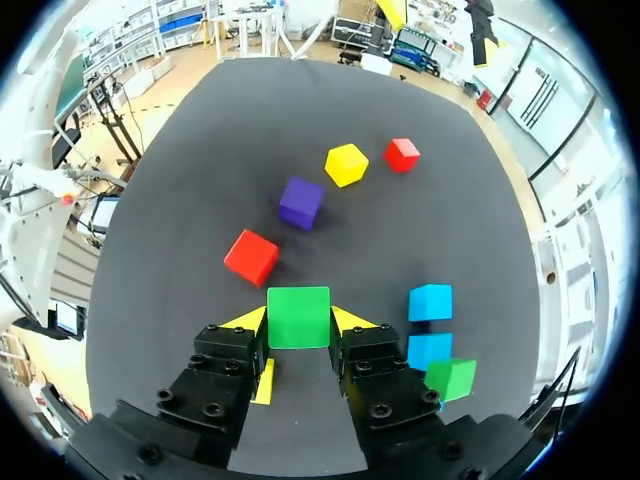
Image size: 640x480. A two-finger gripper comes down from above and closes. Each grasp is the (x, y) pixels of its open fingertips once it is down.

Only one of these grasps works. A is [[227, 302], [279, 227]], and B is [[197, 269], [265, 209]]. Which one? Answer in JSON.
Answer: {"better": "A", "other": "slips"}

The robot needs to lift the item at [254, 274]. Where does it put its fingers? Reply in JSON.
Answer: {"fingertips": [[229, 247], [281, 279]]}

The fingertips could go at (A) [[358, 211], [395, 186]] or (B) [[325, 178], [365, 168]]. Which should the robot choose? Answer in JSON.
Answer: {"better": "B", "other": "misses"}

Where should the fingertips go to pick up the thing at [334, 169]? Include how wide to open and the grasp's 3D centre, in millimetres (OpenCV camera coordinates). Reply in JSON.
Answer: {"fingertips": [[329, 147], [361, 196]], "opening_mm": 72, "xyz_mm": [42, -67, 217]}

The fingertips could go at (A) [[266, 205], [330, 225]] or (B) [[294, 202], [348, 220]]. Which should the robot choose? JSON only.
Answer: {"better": "A", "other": "finger_hits_object"}

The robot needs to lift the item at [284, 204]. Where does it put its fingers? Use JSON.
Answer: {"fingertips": [[273, 200], [328, 218]]}

